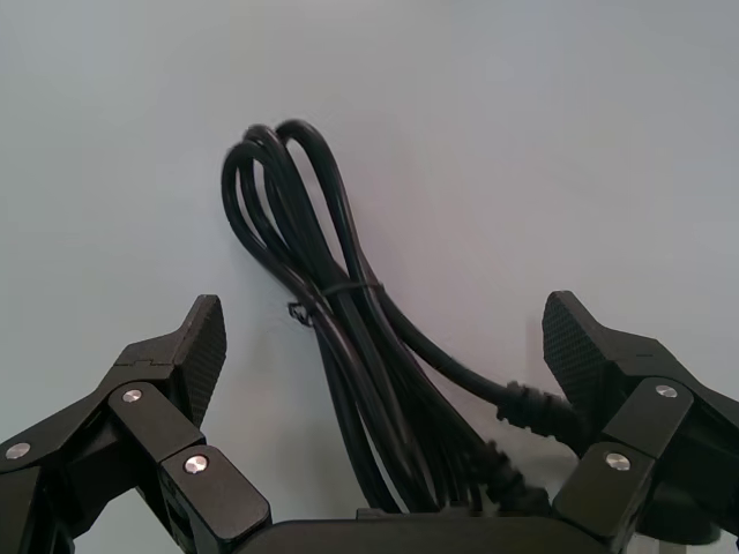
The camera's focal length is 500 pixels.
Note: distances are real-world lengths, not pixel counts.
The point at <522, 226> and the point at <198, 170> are 0.146m apart.
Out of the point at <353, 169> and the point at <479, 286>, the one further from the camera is the point at <353, 169>.
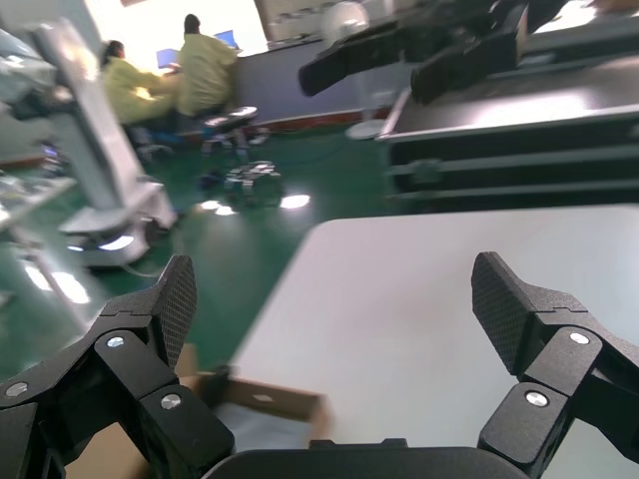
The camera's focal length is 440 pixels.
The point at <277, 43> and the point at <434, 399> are 3.519m apart.
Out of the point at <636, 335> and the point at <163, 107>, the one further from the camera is the point at <163, 107>.
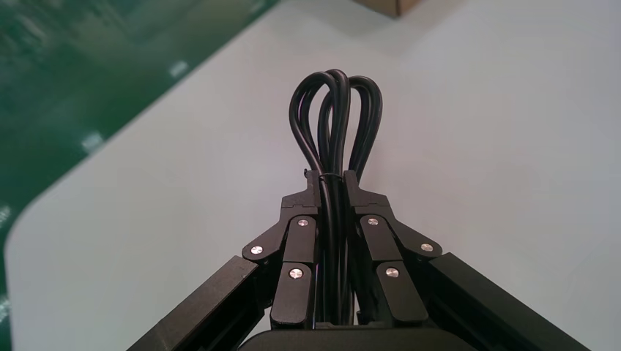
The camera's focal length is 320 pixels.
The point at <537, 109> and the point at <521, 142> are 0.031m apart.
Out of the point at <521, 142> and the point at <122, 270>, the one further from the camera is the point at <122, 270>.
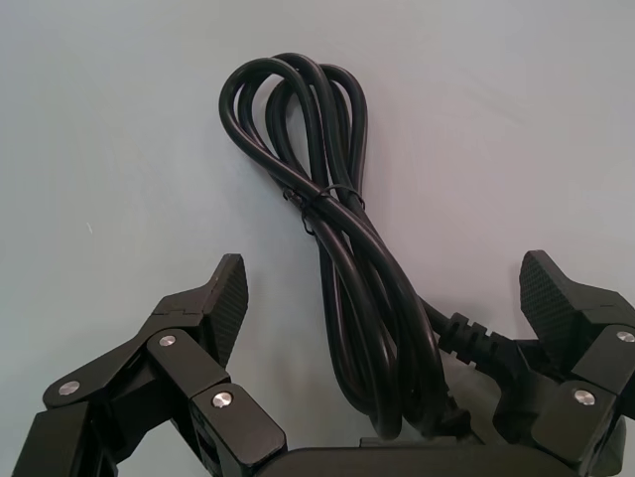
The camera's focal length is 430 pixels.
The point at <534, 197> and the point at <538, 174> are 0.010m apart.
